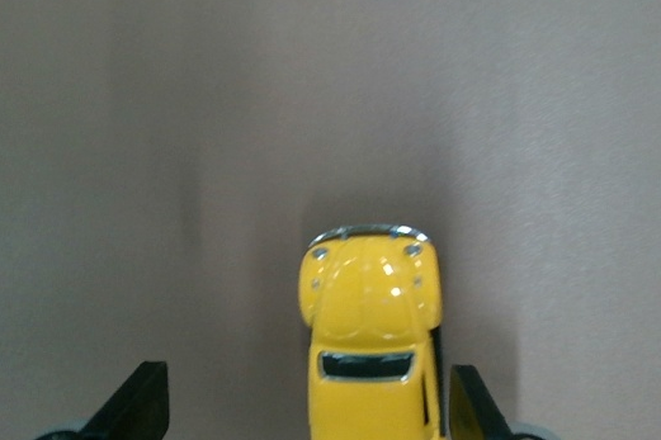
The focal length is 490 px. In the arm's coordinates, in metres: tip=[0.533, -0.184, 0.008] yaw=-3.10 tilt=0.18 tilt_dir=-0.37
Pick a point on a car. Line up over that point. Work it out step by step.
Car: at (371, 364)
Where the gripper would land: (310, 376)
Error right in the picture ≈ 0.022 m
Error up in the picture ≈ 0.010 m
Picture right, in the arm's axes = (cos(yaw), sin(yaw)) = (cos(-3.10), sin(-3.10)) = (-0.999, -0.042)
Picture up, in the arm's axes = (-sin(yaw), cos(yaw)) = (0.042, -0.999)
Move = error right × picture right + error up × picture up = 0.022 × (-0.999, -0.042) + 0.010 × (0.042, -0.999) = (-0.022, -0.011) m
Target = tip + move = (0.533, -0.184) + (-0.022, -0.011) = (0.511, -0.195) m
Distance to move = √((-0.022)² + (-0.011)²) = 0.025 m
Lined up to begin with (within 0.02 m)? 0.025 ≥ 0.02, so no
